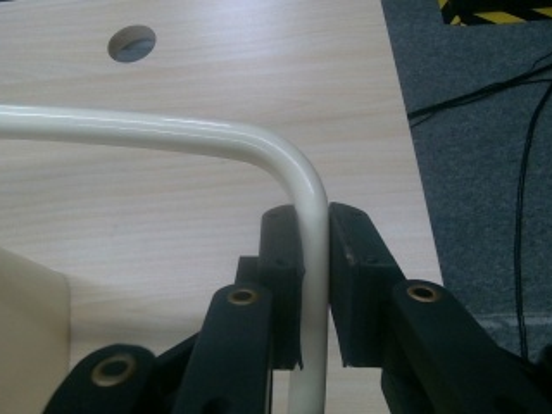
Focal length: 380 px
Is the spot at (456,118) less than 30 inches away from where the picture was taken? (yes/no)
no
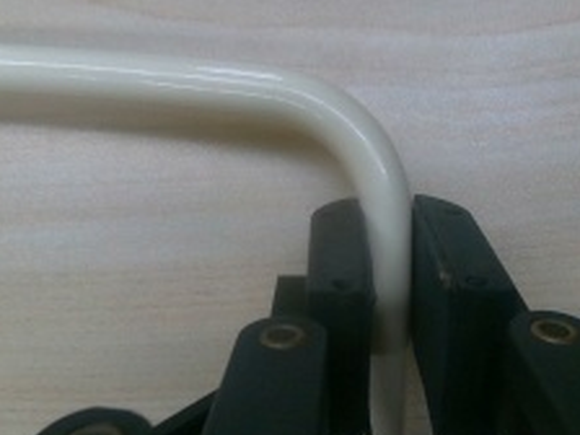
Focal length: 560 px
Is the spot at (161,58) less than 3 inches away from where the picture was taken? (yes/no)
no
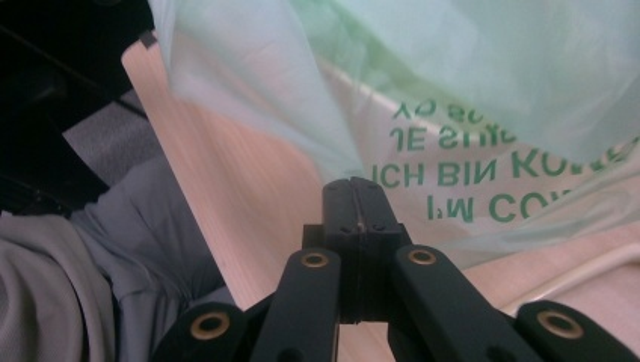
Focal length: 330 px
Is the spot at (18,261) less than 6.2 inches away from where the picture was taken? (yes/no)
no
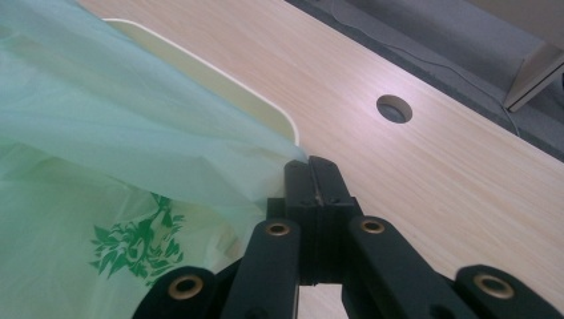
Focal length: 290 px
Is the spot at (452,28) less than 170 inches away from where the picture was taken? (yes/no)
yes
